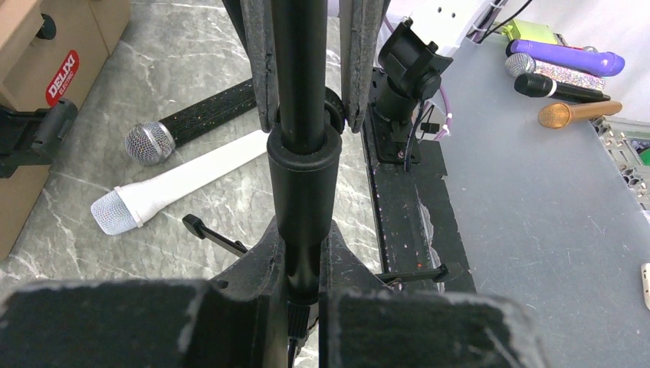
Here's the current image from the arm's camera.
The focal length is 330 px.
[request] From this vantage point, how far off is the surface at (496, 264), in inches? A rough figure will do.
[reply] 18 in.
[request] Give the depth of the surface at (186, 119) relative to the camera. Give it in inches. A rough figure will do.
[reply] 16 in.
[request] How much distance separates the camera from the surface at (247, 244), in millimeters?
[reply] 393 mm.
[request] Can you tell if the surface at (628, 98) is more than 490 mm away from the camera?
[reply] Yes.
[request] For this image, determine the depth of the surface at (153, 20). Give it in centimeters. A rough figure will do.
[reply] 54 cm.
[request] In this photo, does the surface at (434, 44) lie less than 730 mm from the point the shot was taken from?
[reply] Yes.
